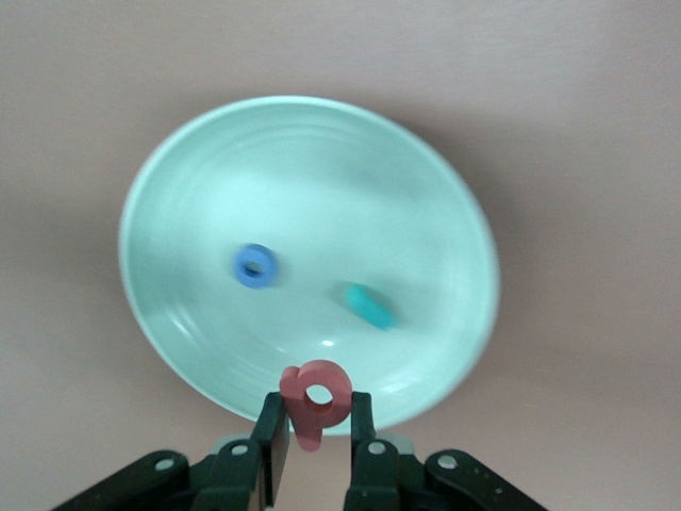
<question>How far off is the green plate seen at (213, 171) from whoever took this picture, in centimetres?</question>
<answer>about 21.3 centimetres</answer>
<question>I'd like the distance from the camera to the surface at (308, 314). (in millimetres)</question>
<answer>about 247 millimetres</answer>
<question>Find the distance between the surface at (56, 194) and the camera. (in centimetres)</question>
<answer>about 23.9 centimetres</answer>
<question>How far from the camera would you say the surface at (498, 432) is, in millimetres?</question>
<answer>about 276 millimetres</answer>
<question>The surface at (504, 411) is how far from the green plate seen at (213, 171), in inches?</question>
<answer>about 9.1 inches</answer>
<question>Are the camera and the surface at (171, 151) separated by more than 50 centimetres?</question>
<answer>no</answer>
